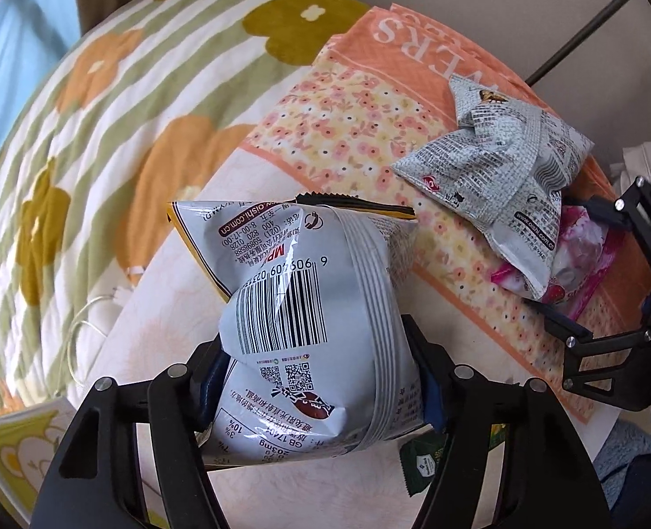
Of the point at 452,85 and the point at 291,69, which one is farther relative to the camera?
the point at 291,69

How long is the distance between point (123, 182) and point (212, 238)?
0.372 m

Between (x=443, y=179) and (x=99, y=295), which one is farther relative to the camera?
(x=99, y=295)

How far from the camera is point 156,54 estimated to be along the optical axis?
357 millimetres

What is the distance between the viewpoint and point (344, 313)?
73 millimetres

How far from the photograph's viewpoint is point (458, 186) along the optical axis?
0.462ft

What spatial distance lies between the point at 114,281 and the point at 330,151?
34.5 centimetres

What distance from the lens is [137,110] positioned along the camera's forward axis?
33.8 cm

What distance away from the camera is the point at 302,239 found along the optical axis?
81 millimetres

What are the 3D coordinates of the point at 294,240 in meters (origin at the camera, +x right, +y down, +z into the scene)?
(-0.009, -0.007, 0.081)

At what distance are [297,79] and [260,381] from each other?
0.426 metres

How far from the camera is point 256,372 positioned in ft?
0.235

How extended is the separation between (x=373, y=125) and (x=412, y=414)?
0.539 ft

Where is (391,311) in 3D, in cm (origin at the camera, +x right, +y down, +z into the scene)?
(1.9, 1.4, 7.6)

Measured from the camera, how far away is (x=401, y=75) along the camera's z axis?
0.545 ft

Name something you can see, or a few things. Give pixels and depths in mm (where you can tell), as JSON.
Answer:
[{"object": "flowered quilt", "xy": [101, 124]}, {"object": "barcode", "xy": [313, 328], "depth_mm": 73}]

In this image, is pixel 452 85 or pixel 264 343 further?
pixel 452 85

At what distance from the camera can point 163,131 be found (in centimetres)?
33.4
